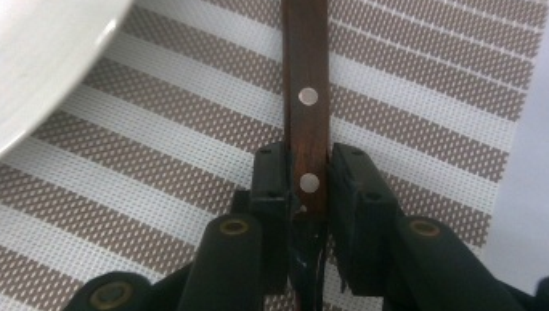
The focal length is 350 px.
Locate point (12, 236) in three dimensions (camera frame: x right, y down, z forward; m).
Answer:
(-0.081, 0.025, 0.106)

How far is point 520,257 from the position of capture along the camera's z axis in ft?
0.37

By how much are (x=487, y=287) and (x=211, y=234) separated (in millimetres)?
47

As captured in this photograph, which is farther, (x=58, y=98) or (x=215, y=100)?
(x=215, y=100)

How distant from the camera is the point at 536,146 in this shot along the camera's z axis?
0.392 feet

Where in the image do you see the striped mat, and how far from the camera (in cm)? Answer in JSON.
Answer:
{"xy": [175, 172], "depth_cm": 11.2}

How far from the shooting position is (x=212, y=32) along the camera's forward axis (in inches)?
4.84

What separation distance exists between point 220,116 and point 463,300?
0.286 feet

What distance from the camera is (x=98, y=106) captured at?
11.6cm

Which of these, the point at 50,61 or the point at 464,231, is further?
the point at 464,231

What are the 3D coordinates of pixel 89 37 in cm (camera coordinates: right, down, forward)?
(-4.5, -2.9, 8.4)

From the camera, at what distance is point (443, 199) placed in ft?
0.38

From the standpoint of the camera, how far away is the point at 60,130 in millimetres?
113

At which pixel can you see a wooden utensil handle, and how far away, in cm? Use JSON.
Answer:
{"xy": [304, 68], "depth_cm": 9.1}

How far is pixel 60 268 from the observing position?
0.345ft

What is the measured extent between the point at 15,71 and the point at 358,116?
0.326ft

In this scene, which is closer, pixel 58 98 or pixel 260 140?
pixel 58 98

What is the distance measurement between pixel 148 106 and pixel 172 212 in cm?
3.6

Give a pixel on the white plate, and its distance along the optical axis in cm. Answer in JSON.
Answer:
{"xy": [7, 52], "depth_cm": 9.3}

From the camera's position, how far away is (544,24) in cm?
12.9
